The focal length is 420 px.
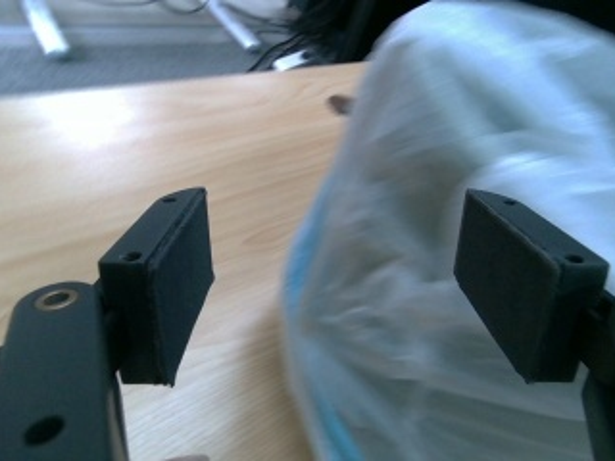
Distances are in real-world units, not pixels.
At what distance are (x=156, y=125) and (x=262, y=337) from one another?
22.1cm

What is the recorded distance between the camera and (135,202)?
316 millimetres

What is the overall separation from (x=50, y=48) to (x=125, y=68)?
0.736ft

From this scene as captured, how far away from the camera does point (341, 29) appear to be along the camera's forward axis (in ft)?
6.022

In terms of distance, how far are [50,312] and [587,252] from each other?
94mm

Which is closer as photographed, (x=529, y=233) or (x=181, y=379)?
(x=529, y=233)

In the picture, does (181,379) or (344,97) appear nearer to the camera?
(181,379)

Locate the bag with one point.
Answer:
[521, 145]

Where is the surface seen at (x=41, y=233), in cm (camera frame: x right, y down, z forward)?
(-17.6, 0.2, 27.7)

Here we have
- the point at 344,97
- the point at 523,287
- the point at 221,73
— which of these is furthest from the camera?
the point at 221,73

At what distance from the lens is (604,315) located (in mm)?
72

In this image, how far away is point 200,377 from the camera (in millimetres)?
249

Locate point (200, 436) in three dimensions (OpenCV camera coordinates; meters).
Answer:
(-0.058, 0.113, 0.228)

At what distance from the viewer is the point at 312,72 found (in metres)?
0.536

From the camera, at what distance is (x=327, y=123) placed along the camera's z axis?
1.534ft

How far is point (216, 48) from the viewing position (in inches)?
67.62

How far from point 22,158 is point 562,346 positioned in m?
0.357

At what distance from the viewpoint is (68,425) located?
0.049m
